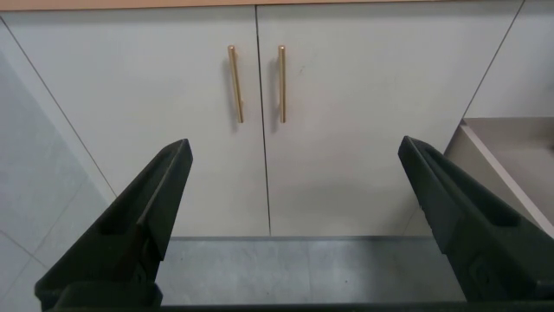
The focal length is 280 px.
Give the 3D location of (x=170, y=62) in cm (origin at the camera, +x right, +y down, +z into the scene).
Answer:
(-17.3, -16.4, 48.8)

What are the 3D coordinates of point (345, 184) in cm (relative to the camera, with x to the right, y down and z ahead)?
(18.2, 6.2, 70.5)

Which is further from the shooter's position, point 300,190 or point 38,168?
point 300,190

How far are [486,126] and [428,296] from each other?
1.735 feet

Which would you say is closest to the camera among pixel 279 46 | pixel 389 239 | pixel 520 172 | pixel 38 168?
pixel 279 46

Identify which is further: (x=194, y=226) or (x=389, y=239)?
(x=389, y=239)

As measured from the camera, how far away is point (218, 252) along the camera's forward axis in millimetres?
941

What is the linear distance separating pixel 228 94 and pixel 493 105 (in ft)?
1.678

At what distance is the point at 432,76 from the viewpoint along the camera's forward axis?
503mm

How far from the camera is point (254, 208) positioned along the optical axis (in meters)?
0.775

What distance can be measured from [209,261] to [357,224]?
1.589 ft

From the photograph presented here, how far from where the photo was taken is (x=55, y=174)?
1.953 feet

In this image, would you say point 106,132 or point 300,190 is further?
point 300,190

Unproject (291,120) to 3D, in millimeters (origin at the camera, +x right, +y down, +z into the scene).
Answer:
(38, -76, 573)

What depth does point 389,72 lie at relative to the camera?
1.632ft

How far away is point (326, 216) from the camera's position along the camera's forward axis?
79.5 cm

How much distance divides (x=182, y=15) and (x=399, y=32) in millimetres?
340

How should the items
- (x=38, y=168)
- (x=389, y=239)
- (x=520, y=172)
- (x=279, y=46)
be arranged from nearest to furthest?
1. (x=279, y=46)
2. (x=38, y=168)
3. (x=520, y=172)
4. (x=389, y=239)

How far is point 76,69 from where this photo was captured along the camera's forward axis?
49.9 cm

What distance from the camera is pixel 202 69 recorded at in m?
0.496

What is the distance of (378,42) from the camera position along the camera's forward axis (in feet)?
1.509

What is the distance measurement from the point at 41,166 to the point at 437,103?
2.568 ft

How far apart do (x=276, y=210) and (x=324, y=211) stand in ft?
0.431
